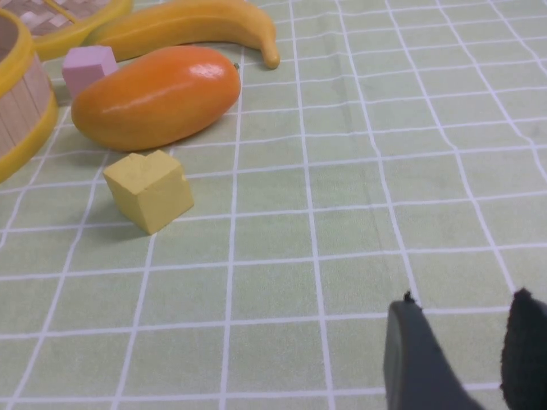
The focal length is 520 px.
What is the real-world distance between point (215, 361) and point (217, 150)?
0.566 ft

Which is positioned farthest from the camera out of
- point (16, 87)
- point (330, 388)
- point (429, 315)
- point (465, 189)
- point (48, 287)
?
point (16, 87)

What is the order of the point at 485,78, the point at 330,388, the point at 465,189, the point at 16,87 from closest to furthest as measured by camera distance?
the point at 330,388 → the point at 465,189 → the point at 16,87 → the point at 485,78

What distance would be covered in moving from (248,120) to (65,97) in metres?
0.171

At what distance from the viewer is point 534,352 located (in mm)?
108

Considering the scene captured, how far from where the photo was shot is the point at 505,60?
439 mm

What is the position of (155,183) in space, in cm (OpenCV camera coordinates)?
(-7.0, -1.3, 30.3)

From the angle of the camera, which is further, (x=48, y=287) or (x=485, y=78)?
(x=485, y=78)

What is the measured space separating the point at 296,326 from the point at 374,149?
0.154m

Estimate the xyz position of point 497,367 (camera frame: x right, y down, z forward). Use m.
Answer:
(0.102, 0.074, 0.241)

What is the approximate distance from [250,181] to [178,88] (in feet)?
0.279

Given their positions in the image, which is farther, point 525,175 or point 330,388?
point 525,175

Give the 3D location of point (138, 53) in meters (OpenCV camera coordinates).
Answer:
(-0.129, -0.144, 0.489)

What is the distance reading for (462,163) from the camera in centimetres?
34.7

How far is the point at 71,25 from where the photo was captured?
0.513m

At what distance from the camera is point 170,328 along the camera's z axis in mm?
267

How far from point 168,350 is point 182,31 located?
0.333 meters

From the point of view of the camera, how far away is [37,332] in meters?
0.270

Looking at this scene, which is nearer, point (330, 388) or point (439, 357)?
point (439, 357)

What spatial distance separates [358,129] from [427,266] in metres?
0.133

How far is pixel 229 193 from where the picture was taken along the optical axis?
1.120 feet

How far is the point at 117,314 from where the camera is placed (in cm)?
27.5

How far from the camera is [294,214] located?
0.322 metres
